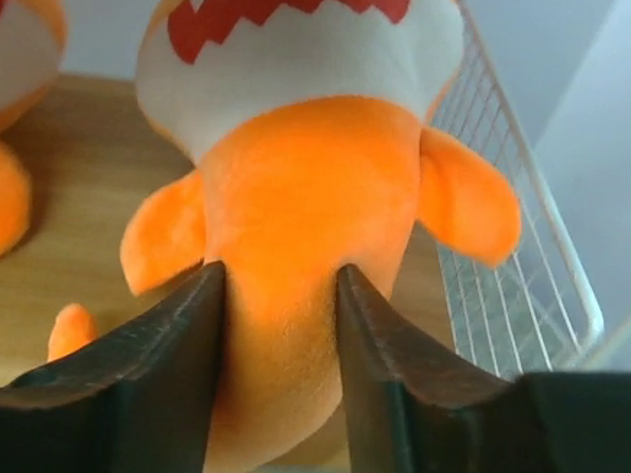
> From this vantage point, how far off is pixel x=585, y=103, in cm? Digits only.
51.4
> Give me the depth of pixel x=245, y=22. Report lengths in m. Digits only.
0.149
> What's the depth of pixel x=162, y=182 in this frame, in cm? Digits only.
24.0
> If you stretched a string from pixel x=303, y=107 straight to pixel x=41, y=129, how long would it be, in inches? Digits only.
6.4
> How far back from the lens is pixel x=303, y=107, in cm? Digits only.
14.7
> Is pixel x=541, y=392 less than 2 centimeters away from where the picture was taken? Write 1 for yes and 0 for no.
0
